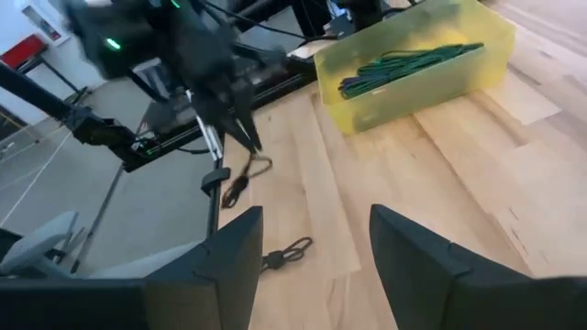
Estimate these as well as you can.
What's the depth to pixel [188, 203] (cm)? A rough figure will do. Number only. 201
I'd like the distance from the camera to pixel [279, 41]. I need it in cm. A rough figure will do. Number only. 78
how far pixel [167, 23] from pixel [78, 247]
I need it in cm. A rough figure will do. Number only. 256
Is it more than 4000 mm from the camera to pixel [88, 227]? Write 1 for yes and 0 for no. 0
